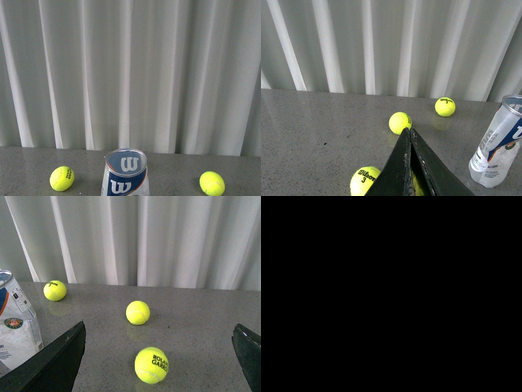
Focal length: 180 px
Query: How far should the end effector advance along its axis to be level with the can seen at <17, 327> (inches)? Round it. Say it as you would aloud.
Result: six inches
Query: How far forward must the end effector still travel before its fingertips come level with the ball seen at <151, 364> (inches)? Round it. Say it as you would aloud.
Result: six inches
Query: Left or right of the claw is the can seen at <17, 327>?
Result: left
